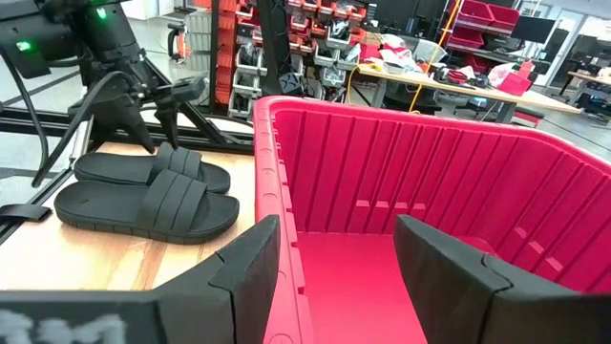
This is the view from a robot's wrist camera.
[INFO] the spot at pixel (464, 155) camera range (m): 0.466
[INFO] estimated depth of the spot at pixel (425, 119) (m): 0.428
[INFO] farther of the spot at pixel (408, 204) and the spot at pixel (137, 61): spot at pixel (408, 204)
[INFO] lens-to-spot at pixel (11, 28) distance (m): 0.307
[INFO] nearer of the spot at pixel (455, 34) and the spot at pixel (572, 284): spot at pixel (572, 284)
